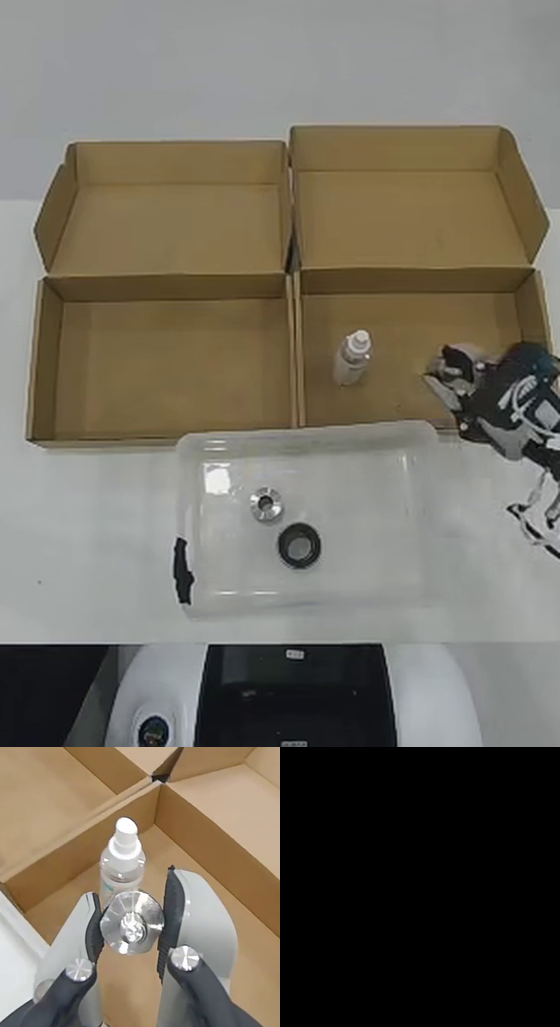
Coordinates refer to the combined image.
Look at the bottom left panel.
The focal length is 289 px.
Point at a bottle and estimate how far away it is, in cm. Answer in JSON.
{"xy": [121, 859], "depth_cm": 22.7}
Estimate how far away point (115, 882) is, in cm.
24.9
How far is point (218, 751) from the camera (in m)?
0.368
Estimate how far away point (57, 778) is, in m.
0.407
